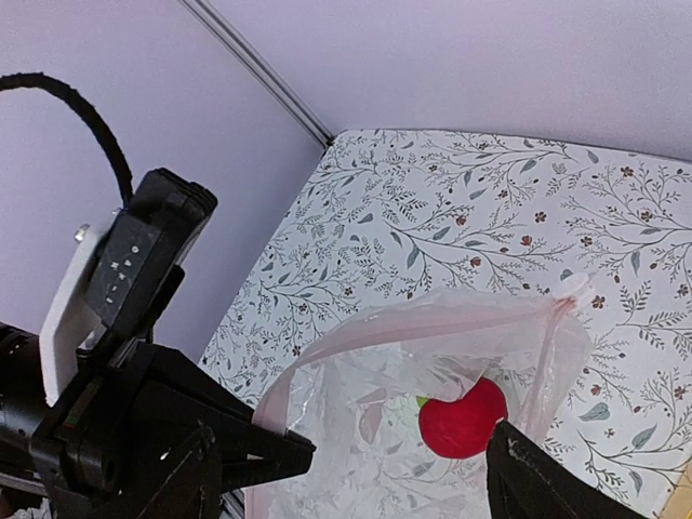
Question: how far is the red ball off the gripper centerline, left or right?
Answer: 9.8cm to the right

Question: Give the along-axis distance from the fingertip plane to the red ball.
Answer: 12.0cm

